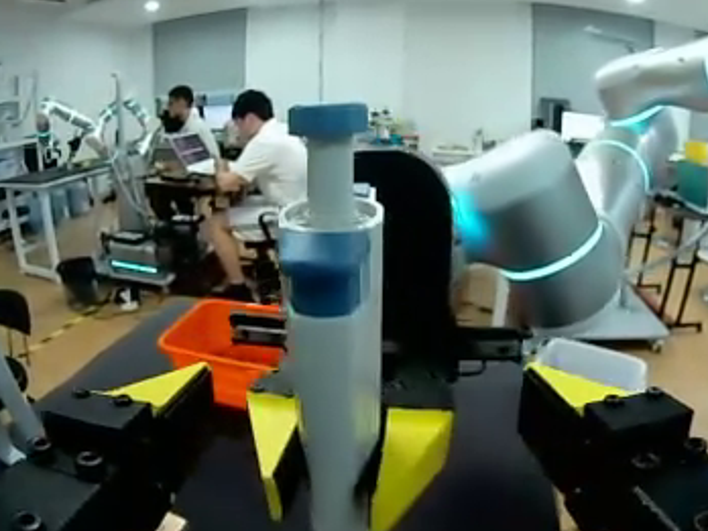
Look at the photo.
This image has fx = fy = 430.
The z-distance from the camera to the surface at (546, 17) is 426.5cm.
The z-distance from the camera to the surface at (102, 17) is 422.3cm.
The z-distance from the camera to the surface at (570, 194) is 28.7cm.
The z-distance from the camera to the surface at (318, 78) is 510.2cm.
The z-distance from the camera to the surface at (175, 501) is 39.4cm.
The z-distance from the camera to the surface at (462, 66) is 468.3cm.
